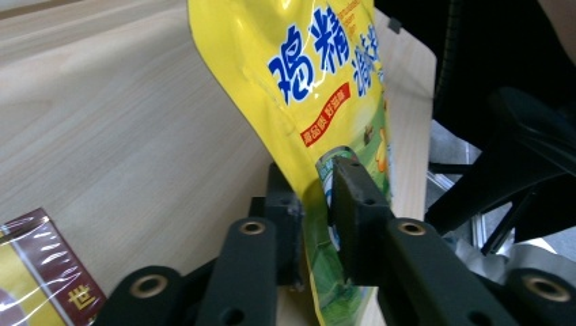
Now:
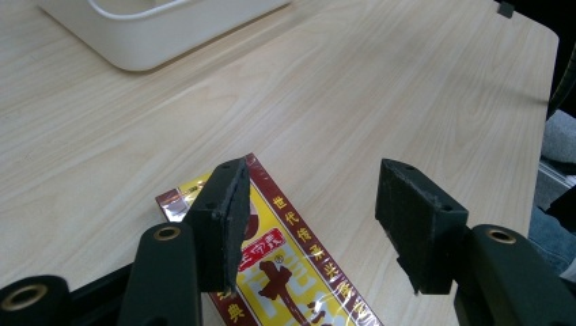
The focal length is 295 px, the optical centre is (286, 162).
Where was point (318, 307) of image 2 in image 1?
out of view
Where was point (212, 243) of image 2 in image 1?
on the gripper
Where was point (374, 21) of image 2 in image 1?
hidden
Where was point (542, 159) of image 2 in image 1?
hidden
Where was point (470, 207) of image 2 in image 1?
hidden
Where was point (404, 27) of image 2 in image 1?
hidden
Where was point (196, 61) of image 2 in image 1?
out of view
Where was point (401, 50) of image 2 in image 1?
hidden
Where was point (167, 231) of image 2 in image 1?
on the gripper
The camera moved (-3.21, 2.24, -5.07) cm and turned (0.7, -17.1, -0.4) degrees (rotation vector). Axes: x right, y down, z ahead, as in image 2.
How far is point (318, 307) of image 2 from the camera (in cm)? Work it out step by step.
Match in image 1: out of view, so can't triangulate
Estimated depth: about 13.3 cm
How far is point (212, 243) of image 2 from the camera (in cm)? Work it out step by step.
Match in image 1: it moves with the camera, so can't triangulate
Estimated depth: about 7.3 cm
